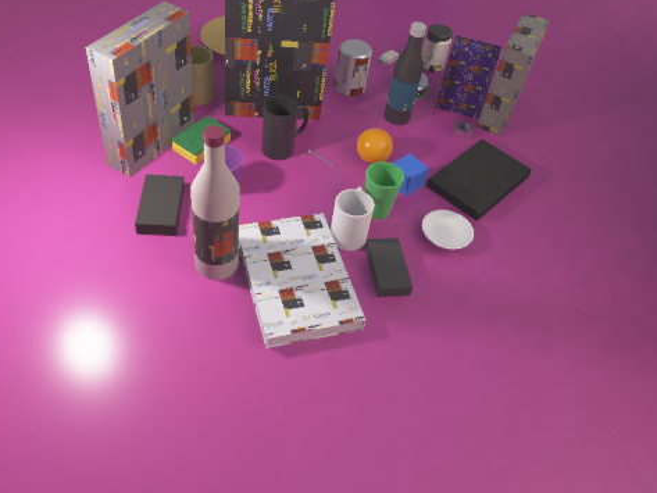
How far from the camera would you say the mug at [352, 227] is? ~3.8 feet
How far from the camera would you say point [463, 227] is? ~4.2 feet
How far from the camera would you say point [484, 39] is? ~5.7 feet
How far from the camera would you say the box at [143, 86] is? ~3.9 feet
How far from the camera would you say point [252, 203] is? ~4.2 feet
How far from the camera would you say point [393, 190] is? ~4.0 feet
